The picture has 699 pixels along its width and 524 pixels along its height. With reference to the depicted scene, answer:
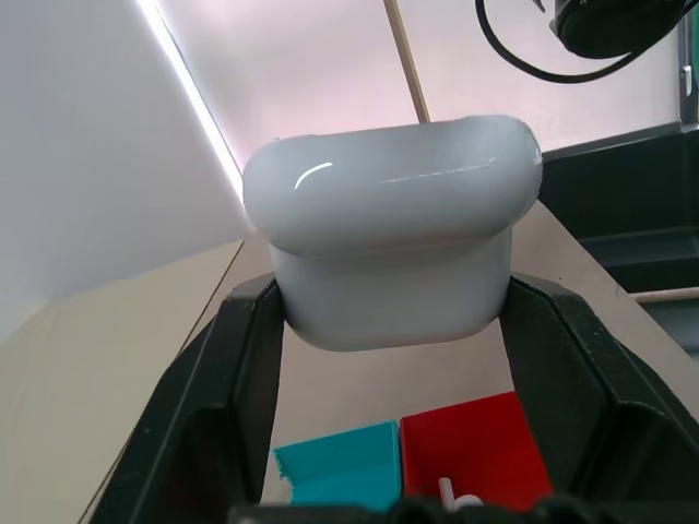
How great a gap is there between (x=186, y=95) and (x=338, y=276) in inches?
43.25

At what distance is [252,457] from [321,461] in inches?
6.79

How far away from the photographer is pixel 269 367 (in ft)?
0.273

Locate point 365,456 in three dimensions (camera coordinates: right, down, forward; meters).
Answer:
(0.008, 0.099, 0.220)

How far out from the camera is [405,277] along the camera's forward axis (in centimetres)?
8.6

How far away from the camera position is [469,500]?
19.0 centimetres

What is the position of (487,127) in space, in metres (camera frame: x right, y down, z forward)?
(0.023, -0.023, 0.072)

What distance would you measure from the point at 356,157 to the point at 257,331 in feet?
0.112

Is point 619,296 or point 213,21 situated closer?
point 619,296

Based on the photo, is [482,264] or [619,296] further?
[619,296]

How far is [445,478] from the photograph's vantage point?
20.2 centimetres

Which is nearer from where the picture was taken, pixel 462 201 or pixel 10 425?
pixel 462 201

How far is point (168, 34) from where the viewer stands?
100.4 centimetres

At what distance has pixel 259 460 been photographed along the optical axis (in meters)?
0.072

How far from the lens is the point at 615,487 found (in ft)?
0.208

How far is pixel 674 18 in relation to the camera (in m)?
0.218

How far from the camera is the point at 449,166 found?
69mm

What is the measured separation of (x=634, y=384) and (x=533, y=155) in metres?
0.038

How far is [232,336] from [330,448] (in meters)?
0.173

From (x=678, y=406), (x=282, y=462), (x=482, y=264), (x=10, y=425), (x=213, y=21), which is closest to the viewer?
(x=678, y=406)

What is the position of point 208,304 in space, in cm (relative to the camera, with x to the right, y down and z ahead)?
(-17.1, 4.8, 51.7)

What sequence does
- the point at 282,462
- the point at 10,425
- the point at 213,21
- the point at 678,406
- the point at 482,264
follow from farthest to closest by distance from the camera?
the point at 213,21, the point at 10,425, the point at 282,462, the point at 482,264, the point at 678,406

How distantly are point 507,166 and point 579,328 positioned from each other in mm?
29
